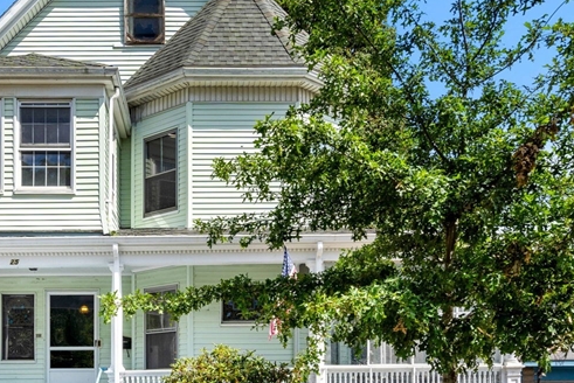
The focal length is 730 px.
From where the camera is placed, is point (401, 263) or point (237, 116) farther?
point (237, 116)

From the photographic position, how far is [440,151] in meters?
7.40

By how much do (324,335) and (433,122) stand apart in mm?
2335

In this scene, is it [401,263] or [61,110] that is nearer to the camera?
[401,263]

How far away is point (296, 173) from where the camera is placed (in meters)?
7.25

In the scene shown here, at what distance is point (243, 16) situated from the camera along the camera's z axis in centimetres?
1590

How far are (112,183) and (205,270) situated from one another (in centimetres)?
249

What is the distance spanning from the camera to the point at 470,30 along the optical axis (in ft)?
25.8

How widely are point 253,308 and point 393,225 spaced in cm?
166

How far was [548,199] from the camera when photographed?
6.59m

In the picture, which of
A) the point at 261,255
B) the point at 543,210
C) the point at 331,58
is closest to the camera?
the point at 543,210

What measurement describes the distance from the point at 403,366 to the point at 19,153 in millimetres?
7733

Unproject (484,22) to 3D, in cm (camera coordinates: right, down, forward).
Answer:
(194, -168, 788)

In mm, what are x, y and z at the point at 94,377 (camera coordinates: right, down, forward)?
(-3840, 3743, 14015)

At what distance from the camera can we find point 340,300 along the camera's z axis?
6.08 m

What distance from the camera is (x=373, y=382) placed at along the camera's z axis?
12299 mm

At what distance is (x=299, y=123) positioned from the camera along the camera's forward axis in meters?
7.03

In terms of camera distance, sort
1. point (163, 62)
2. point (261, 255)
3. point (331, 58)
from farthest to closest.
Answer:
point (163, 62) > point (261, 255) > point (331, 58)

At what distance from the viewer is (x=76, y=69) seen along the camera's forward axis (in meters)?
12.8

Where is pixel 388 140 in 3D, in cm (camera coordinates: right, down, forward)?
(96, -48, 735)

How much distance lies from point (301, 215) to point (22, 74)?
699 cm

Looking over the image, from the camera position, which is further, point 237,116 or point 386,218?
point 237,116

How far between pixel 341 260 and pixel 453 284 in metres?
1.54
